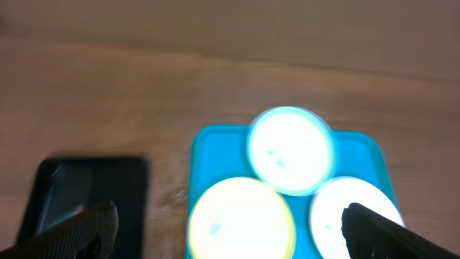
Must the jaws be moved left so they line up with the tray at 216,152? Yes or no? Yes
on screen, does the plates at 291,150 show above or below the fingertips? In the image, the plates at 291,150 is above the fingertips.
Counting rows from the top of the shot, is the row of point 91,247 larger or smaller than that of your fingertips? The row number is larger for point 91,247.
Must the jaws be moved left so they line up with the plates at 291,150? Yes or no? No
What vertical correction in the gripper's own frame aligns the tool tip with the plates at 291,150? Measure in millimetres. Move the gripper 188 mm down.
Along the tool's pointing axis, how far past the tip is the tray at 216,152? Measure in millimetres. 345 mm or so.
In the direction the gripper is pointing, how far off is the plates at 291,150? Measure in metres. Around 0.361 m forward.
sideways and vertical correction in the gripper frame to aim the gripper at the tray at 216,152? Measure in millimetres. Move the gripper 30 mm left and 182 mm down.
